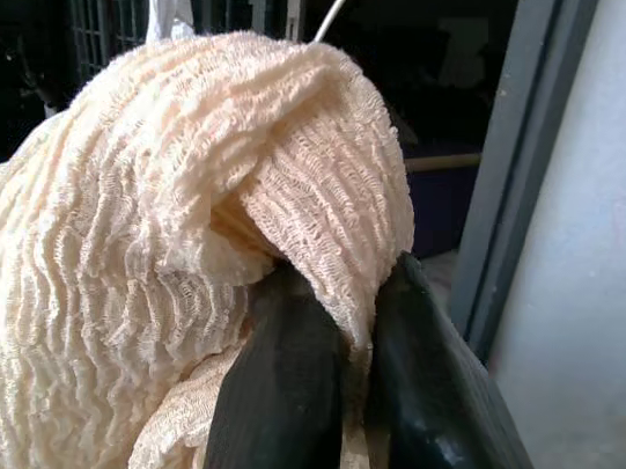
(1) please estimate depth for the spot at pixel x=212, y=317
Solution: From the viewpoint of this photo, the spot at pixel x=212, y=317 is 9cm away.
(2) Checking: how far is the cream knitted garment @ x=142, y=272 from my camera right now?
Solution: The cream knitted garment @ x=142, y=272 appears at a camera distance of 8cm.
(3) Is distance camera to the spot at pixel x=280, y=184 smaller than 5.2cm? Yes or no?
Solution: No.
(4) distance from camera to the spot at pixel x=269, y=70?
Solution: The distance between the lens and the spot at pixel x=269, y=70 is 7cm.
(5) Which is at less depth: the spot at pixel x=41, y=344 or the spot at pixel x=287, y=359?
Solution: Of the spot at pixel x=287, y=359 and the spot at pixel x=41, y=344, the one nearer the lens is the spot at pixel x=287, y=359.
